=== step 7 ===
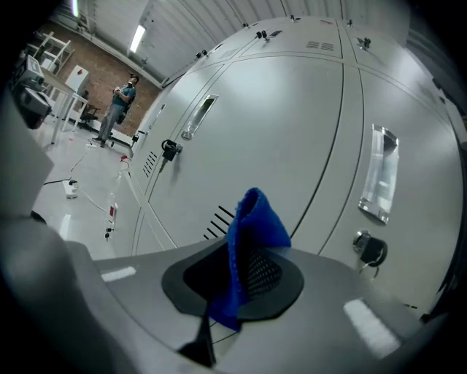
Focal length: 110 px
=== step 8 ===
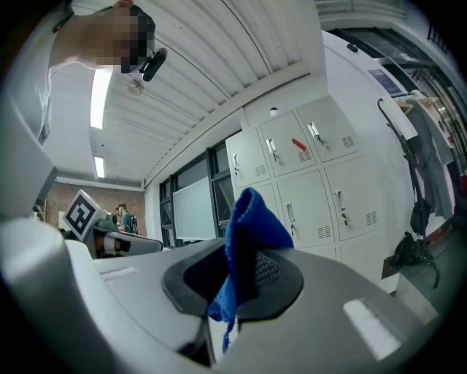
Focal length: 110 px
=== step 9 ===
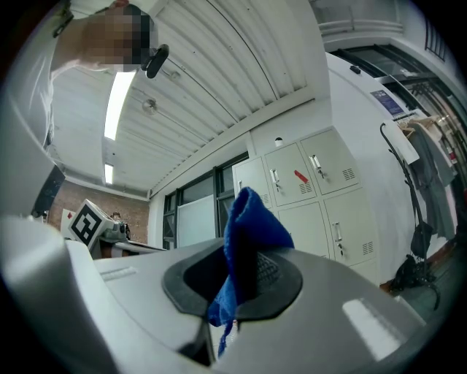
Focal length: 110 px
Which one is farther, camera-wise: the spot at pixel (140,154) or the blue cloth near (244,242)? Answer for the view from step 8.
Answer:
The spot at pixel (140,154)
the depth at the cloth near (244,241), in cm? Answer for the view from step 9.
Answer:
8.7 cm
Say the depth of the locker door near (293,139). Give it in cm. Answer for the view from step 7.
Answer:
10.7 cm
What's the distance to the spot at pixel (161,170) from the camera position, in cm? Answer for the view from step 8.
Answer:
250.6 cm
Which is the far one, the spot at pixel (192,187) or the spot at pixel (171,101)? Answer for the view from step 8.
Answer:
The spot at pixel (192,187)
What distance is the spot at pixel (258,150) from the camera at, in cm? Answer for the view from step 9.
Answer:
144.1 cm
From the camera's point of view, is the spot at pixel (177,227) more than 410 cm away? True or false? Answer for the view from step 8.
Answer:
False
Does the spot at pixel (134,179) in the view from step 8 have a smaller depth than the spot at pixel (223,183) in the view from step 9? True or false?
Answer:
False
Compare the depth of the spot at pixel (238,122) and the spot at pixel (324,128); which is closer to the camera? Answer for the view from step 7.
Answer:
The spot at pixel (324,128)
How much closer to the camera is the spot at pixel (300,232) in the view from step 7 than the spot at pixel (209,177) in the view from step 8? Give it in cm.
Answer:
191.4 cm
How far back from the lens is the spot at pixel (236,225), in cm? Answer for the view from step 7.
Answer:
8.2 cm
